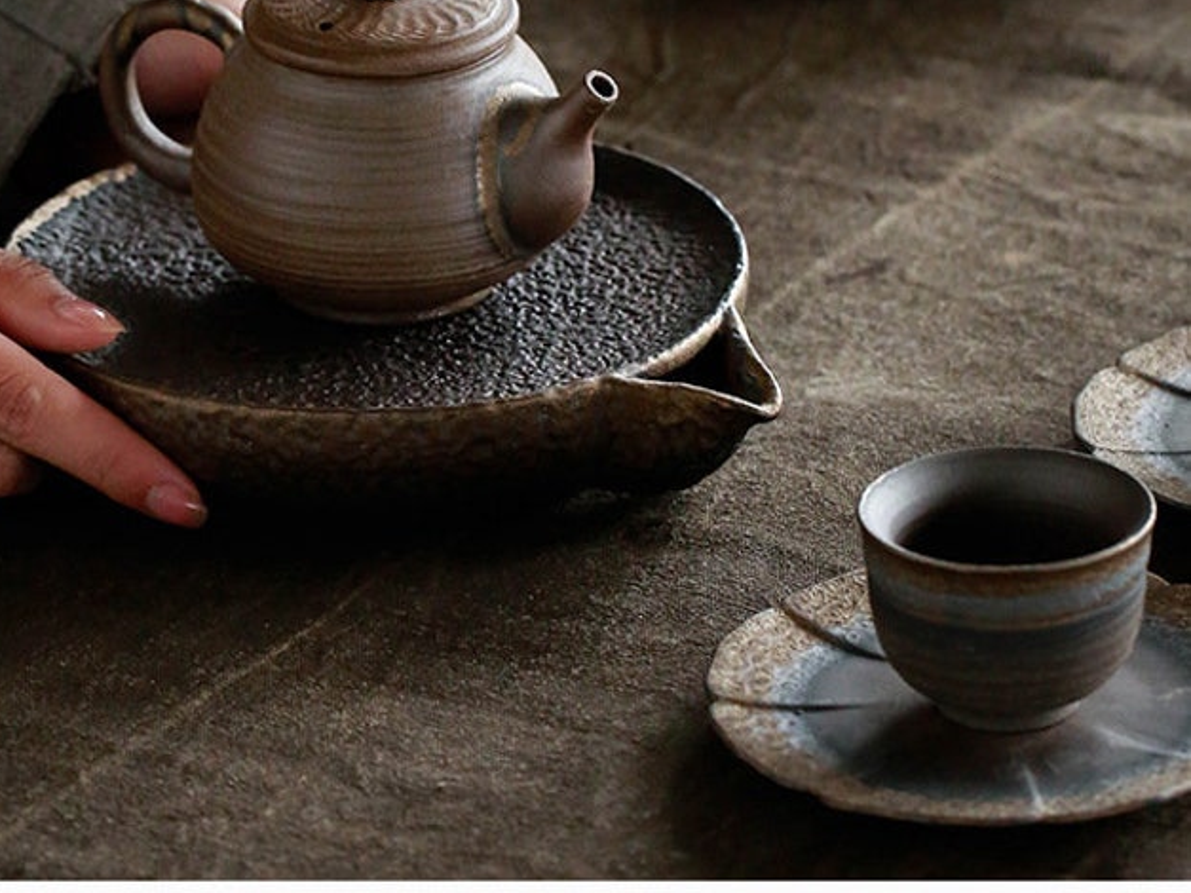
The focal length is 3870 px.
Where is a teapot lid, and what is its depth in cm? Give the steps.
Pixel: (380, 8)
Endpoints: (244, 12), (517, 4)
Apparent span = √((517 - 244)² + (12 - 4)²) = 273 px
Actual span ≈ 7.2 cm
Distance = focal length · actual span / apparent span = 3870 · 7.2 / 273 = 102.1 cm
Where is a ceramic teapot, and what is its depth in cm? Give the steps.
Pixel: (371, 130)
Endpoints: (101, 76), (591, 175)
Apparent span = √((591 - 101)² + (175 - 76)²) = 500 px
Actual span ≈ 13.0 cm
Distance = focal length · actual span / apparent span = 3870 · 13.0 / 500 = 100.6 cm
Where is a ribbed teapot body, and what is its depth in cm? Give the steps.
Pixel: (359, 183)
Endpoints: (192, 175), (496, 187)
Apparent span = √((496 - 192)² + (187 - 175)²) = 304 px
Actual span ≈ 7.9 cm
Distance = focal length · actual span / apparent span = 3870 · 7.9 / 304 = 100.6 cm
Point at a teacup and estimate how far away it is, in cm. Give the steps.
Pixel: (1005, 578)
Endpoints: (869, 574), (1146, 582)
Apparent span = √((1146 - 869)² + (582 - 574)²) = 277 px
Actual span ≈ 6.4 cm
Distance = focal length · actual span / apparent span = 3870 · 6.4 / 277 = 89.4 cm
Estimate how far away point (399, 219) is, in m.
1.00
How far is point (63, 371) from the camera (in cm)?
102.8
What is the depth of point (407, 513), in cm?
100.4
